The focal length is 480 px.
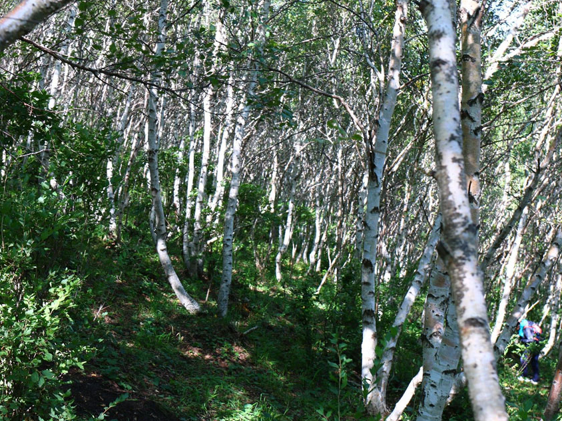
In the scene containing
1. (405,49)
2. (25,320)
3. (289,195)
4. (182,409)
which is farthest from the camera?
(289,195)

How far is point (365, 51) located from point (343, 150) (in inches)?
300

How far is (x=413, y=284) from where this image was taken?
6743mm

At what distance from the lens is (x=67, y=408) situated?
3451 millimetres

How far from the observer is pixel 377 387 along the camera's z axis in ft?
19.5

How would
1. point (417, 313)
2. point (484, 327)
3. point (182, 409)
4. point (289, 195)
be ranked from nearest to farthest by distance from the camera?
point (484, 327)
point (182, 409)
point (417, 313)
point (289, 195)

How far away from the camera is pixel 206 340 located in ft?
25.9

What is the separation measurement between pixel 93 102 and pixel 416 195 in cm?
1149

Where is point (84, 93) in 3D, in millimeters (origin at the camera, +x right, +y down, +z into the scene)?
(-7554, -4496, 18269)

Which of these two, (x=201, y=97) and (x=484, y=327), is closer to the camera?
(x=484, y=327)

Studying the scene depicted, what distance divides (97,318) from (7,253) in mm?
3521

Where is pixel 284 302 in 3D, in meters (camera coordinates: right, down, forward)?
(0.08, 2.10, 10.99)

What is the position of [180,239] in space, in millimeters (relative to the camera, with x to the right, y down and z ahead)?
(-2506, 727, 11875)

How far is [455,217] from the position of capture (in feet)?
4.65

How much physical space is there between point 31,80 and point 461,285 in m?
4.74

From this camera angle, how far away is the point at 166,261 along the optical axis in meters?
8.48

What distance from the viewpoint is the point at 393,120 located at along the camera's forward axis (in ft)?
41.0

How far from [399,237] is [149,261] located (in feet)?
24.1

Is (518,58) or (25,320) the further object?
(518,58)

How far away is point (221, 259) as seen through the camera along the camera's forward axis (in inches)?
457

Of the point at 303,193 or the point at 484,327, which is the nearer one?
the point at 484,327

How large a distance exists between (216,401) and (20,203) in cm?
357

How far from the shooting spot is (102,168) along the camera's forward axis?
7.78 meters
